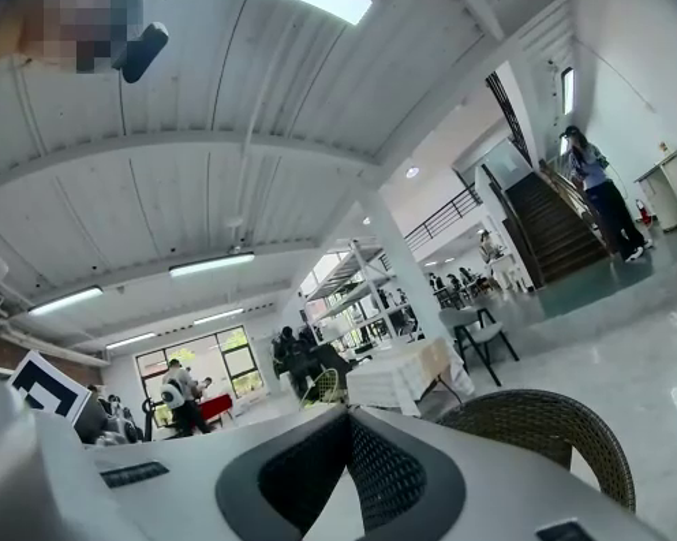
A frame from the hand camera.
Depth reading at the spot at pixel <193, 331>? Report lengths in m. Format: JSON
=> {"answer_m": 4.39}
What's the camera-distance offset of the spot at pixel <324, 165> beyond the spot at pixel <508, 375>? Report lengths in m. Format: JSON
=> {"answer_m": 1.09}
How far is the spot at pixel <538, 235> beyond the spot at pixel <431, 303> as seen from the camera? Report lengths in m. Format: JSON
=> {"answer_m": 1.13}
